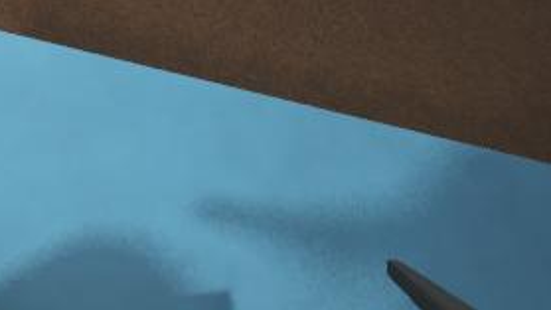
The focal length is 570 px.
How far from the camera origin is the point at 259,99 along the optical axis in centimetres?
30.6

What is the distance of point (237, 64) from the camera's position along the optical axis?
1.613 m

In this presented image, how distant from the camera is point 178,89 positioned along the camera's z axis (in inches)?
11.35

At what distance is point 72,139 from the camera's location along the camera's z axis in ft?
0.823

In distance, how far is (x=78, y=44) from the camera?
4.708 feet

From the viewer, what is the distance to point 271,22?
69.00 inches

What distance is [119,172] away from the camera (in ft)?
0.827

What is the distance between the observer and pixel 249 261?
25.6 centimetres
